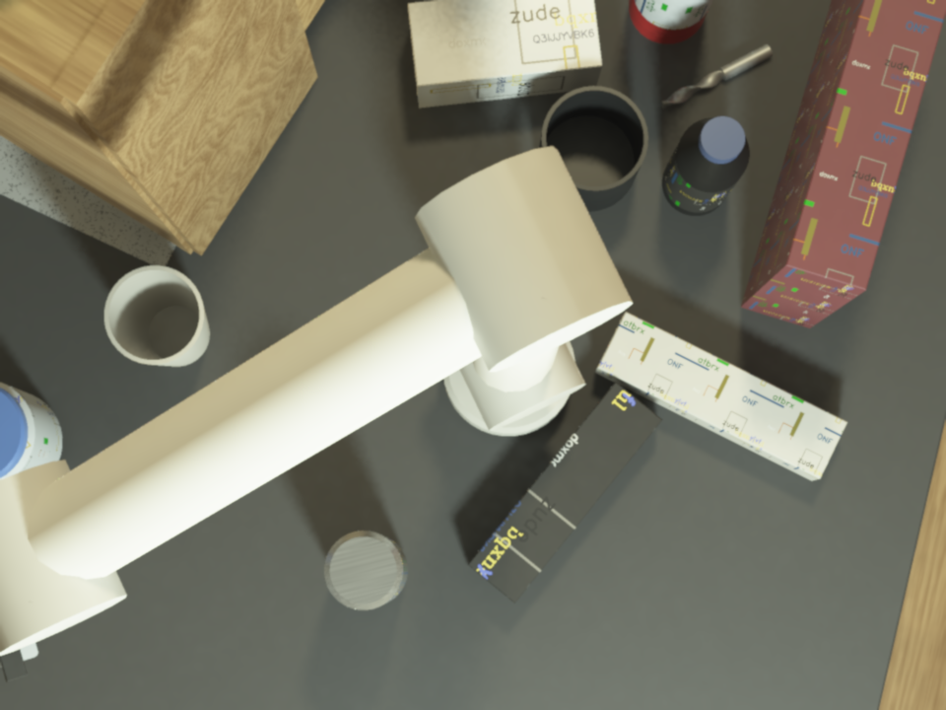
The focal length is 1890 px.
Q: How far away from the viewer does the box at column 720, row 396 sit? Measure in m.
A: ~1.38 metres
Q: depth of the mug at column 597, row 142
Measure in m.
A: ~1.43 metres
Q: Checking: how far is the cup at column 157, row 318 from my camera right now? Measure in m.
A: ~1.42 metres
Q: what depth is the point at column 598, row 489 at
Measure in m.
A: ~1.37 metres
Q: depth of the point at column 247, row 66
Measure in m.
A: ~1.23 metres
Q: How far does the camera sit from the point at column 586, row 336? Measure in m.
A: ~1.42 metres
